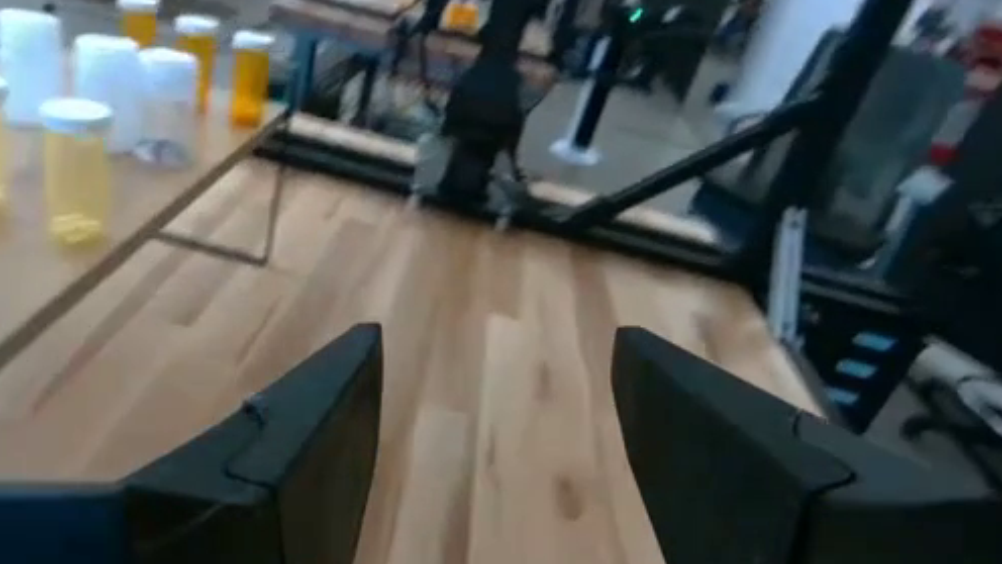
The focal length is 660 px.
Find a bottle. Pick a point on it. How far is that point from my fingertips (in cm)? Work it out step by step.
Where the fingertips would meet: pixel (511, 358), depth ≈ 11.0 cm
Bottle: pixel (75, 118), depth ≈ 26.4 cm
Forward = object depth - fingertip depth = 26.4 - 11.0 = 15.4 cm
Right of the fingertips ≈ -16.2 cm
Down from the fingertips ≈ -7.0 cm
Total distance = sqrt(forward^2 + right^2 + down^2) = sqrt(15.4^2 + (-16.2)^2 + (-7.0)^2) = 23.4 cm
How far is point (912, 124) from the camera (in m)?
2.575
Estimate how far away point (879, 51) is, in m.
0.659
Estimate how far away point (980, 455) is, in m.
2.131
